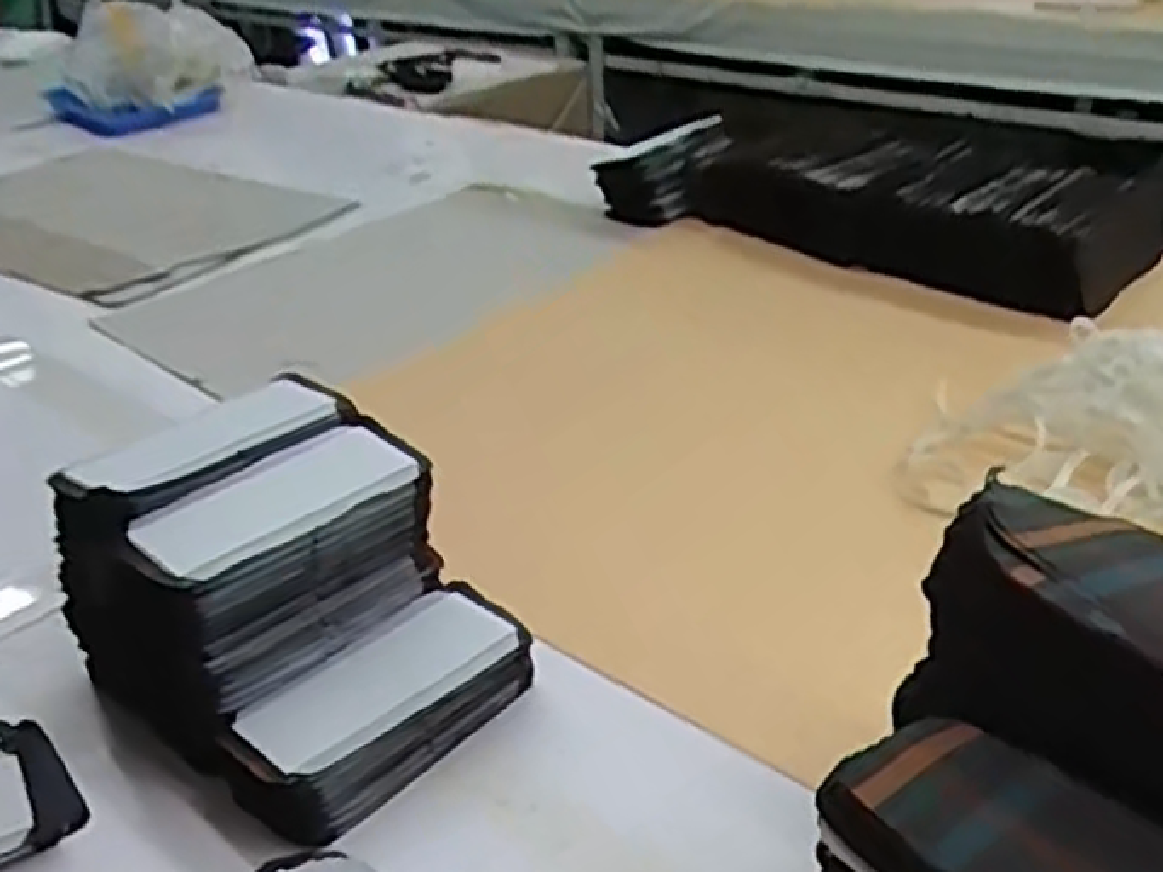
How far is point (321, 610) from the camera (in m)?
0.559
